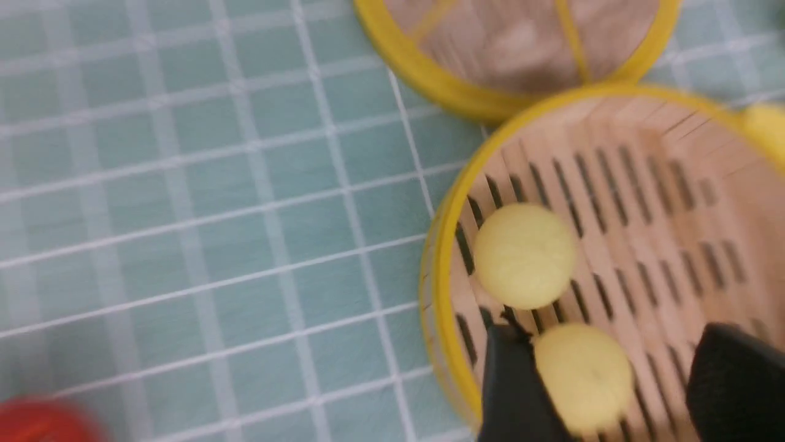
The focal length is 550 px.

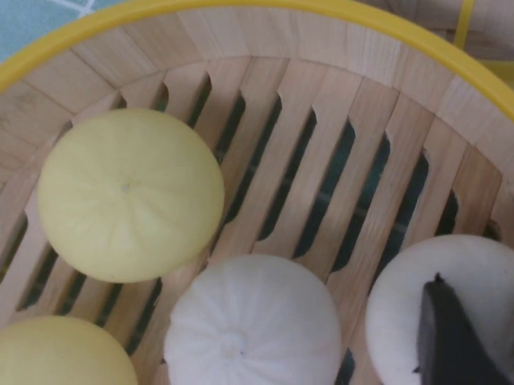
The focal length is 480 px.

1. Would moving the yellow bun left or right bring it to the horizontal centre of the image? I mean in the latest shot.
Right
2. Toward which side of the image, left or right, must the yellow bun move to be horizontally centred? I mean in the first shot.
Left
